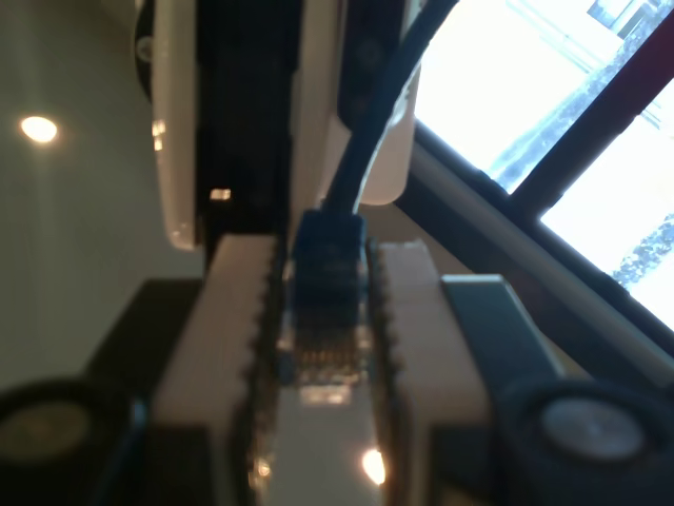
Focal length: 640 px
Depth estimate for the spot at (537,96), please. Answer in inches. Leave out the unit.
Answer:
91.0
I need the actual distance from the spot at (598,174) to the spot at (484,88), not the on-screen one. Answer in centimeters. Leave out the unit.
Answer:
50.3
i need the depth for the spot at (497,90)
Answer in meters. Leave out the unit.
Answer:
2.331
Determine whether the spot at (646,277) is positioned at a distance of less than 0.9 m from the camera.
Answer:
nope
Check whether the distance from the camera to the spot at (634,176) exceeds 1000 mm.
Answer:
yep
